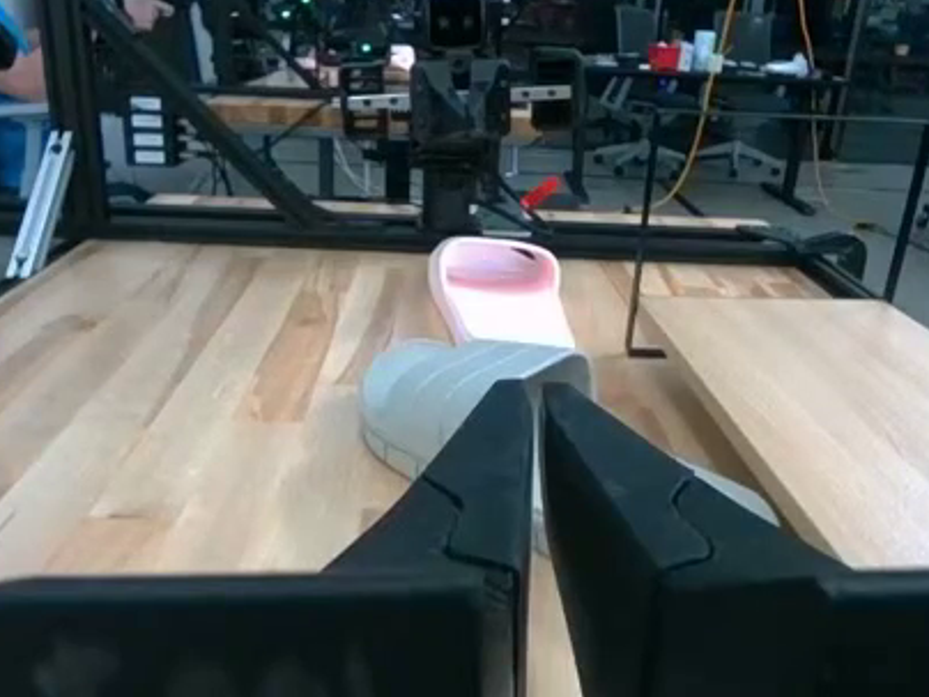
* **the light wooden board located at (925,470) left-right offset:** right: 7.9 inches
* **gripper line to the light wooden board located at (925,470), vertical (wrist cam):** down: 5.9 inches
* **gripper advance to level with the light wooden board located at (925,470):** 8.1 inches
